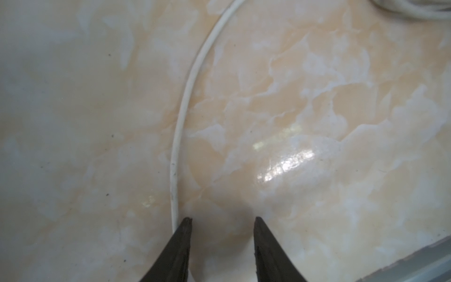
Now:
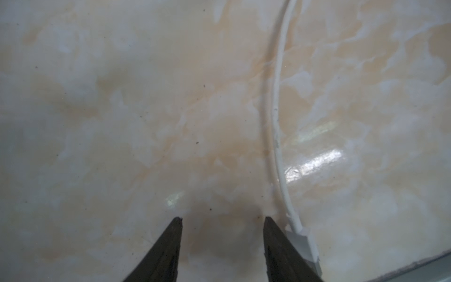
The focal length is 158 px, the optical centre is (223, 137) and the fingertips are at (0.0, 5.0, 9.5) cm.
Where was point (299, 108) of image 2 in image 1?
[213, 161]
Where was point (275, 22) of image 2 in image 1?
[187, 73]
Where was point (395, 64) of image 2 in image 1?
[303, 120]
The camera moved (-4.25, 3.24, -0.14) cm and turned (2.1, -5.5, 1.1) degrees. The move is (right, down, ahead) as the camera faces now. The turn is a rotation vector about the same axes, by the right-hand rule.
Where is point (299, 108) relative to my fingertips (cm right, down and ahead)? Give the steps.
In image 1: (213, 161)
Lens distortion: small
Corrected for the turn = (213, 161) rotated by (-2.1, 5.5, -1.1) degrees = (229, 167)
Disparity in x = 229 - 299 = -70 px
Pixels from centre = 229 - 223 = 6 px
Depth = (focal length · move right - pixels from centre · move ahead) / disparity = (158 · (-4.25) - 6 · (-0.14)) / (-70) = (-671.5 - (-0.84)) / (-70) = -670.66 / (-70) = 9.6 cm
Right of the camera ≈ 4.6 cm
Down from the camera ≈ -1.6 cm
Offset = (right, down, depth) - fingertips = (4.6, -1.6, 9.6) - (0.0, 5.0, 9.5) = (4.6, -6.6, 0.1) cm
Between the fingers? no
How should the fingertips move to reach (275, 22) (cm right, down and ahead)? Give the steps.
In image 1: (187, 73)
Lens distortion: small
Corrected for the turn = (187, 73) rotated by (-2.1, 5.5, -1.1) degrees = (202, 81)
Disparity in x = 202 - 275 = -73 px
Pixels from centre = 202 - 223 = -21 px
Depth = (focal length · move right - pixels from centre · move ahead) / disparity = (158 · (-4.25) - (-21) · (-0.14)) / (-73) = (-671.5 - 2.94) / (-73) = -674.44 / (-73) = 9.2 cm
Right of the camera ≈ 3.1 cm
Down from the camera ≈ -6.3 cm
Offset = (right, down, depth) - fingertips = (3.1, -6.3, 9.2) - (0.0, 5.0, 9.5) = (3.1, -11.3, -0.3) cm
Between the fingers? no
